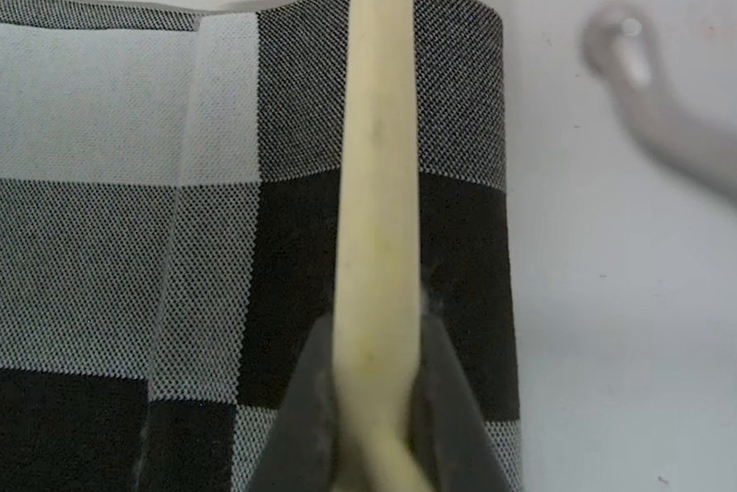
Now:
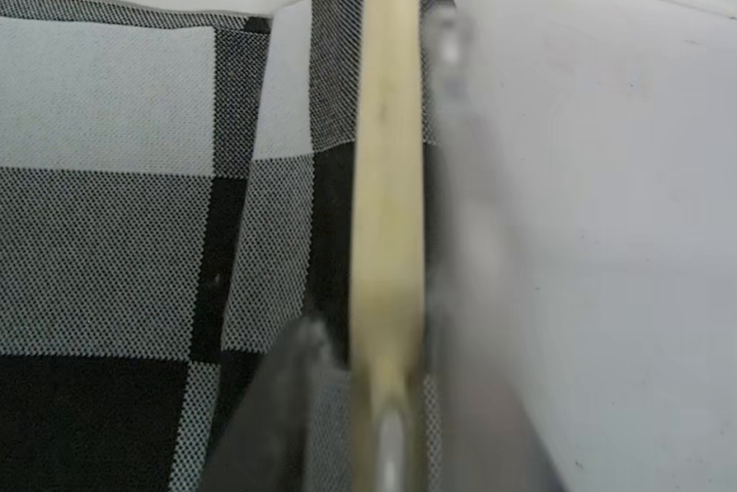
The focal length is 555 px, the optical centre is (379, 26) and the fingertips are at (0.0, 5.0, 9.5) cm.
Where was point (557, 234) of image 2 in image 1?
[627, 215]
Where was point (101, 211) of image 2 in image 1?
[135, 226]
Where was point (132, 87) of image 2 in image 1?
[163, 95]
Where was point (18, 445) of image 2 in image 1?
[62, 461]
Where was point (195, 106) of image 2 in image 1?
[222, 112]
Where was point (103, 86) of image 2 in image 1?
[136, 94]
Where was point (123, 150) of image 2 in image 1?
[154, 162]
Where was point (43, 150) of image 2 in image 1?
[81, 163]
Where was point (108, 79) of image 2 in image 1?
[141, 87]
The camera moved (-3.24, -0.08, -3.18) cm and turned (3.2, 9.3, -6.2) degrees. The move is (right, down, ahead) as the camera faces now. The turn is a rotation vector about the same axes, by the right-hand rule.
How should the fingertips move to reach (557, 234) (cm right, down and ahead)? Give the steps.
In image 1: (627, 215)
Lens distortion: small
With the camera's turn undone = (627, 215) rotated by (-3.2, -9.3, 6.2) degrees = (507, 259)
Disparity in x = 507 − 557 = -50 px
Pixels from centre = 507 − 379 = 128 px
Depth = (focal length × move right − pixels from centre × move ahead) ÷ disparity = (555 × (-3.24) − 128 × (-3.18)) ÷ (-50) = (-1798.2 − (-407.04)) ÷ (-50) = -1391.16 ÷ (-50) = 27.8 cm
Right of the camera ≈ 8.9 cm
Down from the camera ≈ 9.8 cm
Offset = (right, down, depth) − fingertips = (8.9, 9.8, 27.8) − (0.0, 5.0, 9.5) = (8.9, 4.8, 18.3) cm
Would closing now pinch that exact spot? no
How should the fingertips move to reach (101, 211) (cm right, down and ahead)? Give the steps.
In image 1: (135, 226)
Lens distortion: small
With the camera's turn undone = (135, 226) rotated by (-3.2, -9.3, 6.2) degrees = (-14, 247)
Disparity in x = -14 − 101 = -115 px
Pixels from centre = -14 − 379 = -393 px
Depth = (focal length × move right − pixels from centre × move ahead) ÷ disparity = (555 × (-3.24) − (-393) × (-3.18)) ÷ (-115) = (-1798.2 − 1249.74) ÷ (-115) = -3047.94 ÷ (-115) = 26.5 cm
Right of the camera ≈ -13.3 cm
Down from the camera ≈ 8.3 cm
Offset = (right, down, depth) − fingertips = (-13.3, 8.3, 26.5) − (0.0, 5.0, 9.5) = (-13.3, 3.3, 17.0) cm
Would closing now pinch that exact spot? no
